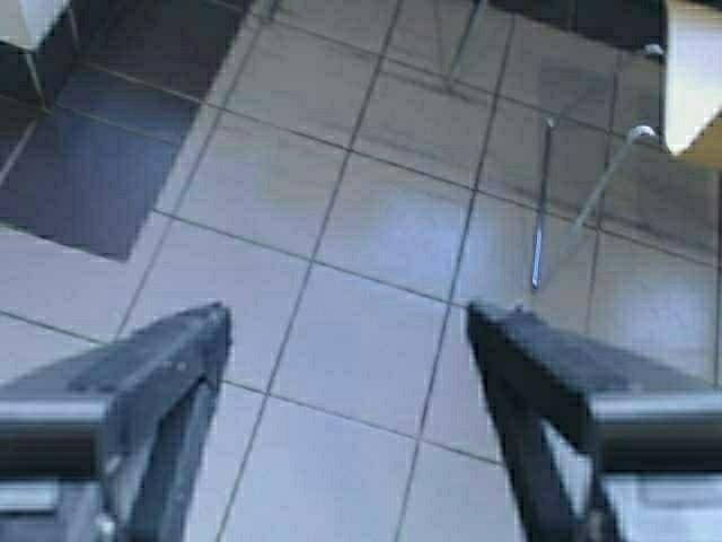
Depth to the surface at (169, 282), please. Answer: approximately 1.35 metres
Determine the additional camera distance of the surface at (388, 66) over the surface at (397, 392). Answer: approximately 0.30 metres
how far away is the surface at (266, 267) from the camera in this shot Answer: approximately 1.40 metres
How far into the scene is the surface at (370, 280), counting from the camera? Answer: approximately 1.43 metres
what is distance of the surface at (258, 260) to the camera Answer: approximately 1.40 metres
The surface at (301, 252) is how far from the camera? Answer: approximately 1.43 metres
Roughly how far is the surface at (370, 280) from the surface at (388, 66) in the actual scene? Answer: approximately 0.53 metres
